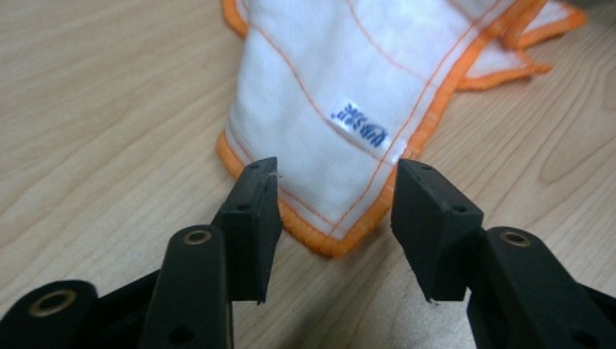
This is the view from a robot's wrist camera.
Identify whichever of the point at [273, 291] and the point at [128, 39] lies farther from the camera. the point at [128, 39]
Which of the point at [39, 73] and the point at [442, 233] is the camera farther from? the point at [39, 73]
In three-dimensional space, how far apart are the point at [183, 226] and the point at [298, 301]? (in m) around 0.048 meters
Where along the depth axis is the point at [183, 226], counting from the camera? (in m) around 0.111 meters
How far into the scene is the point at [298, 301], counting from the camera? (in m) around 0.101 meters
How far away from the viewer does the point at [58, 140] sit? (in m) around 0.126 meters
